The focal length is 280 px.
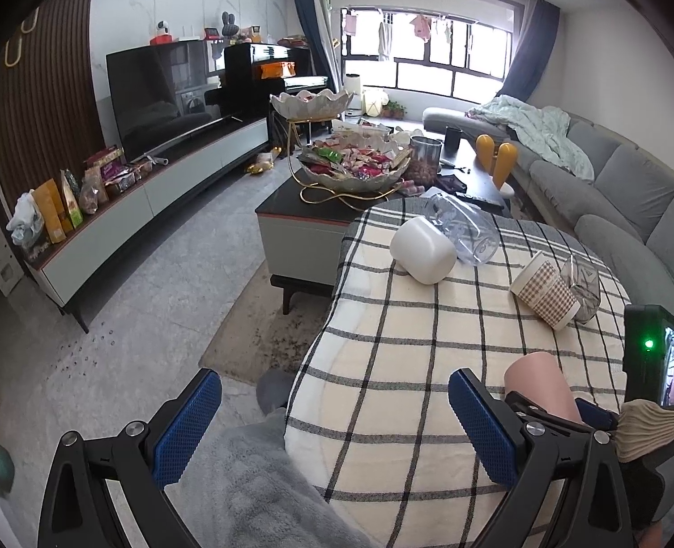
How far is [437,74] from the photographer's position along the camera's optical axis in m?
3.427

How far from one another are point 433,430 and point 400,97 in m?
4.895

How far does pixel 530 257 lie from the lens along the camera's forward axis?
392 mm

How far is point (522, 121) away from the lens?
1.729 m

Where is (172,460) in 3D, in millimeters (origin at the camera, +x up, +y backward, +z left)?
(-54, -56, 49)

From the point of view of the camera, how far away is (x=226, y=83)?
1.801 metres

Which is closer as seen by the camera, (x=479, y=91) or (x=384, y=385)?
(x=384, y=385)

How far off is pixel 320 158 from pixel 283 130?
186.8 cm

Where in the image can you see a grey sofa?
(629, 186)

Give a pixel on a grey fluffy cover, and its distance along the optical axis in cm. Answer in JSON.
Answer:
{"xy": [258, 495], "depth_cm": 13.5}

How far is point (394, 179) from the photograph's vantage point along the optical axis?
612mm

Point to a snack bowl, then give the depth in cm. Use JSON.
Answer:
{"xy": [354, 166], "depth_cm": 64.8}

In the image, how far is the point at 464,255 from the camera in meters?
0.354

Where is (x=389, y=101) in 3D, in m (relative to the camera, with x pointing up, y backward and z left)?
(2.928, -3.936, -0.883)

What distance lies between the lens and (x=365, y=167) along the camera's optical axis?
64.7cm

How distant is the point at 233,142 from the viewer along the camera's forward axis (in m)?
1.674

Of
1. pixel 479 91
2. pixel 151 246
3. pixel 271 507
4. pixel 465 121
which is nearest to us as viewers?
pixel 271 507

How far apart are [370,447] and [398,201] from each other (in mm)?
431

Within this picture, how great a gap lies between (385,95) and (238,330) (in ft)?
14.787

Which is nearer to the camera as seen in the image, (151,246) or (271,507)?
(271,507)

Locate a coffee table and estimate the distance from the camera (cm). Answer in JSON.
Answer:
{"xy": [293, 208], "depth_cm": 66.9}
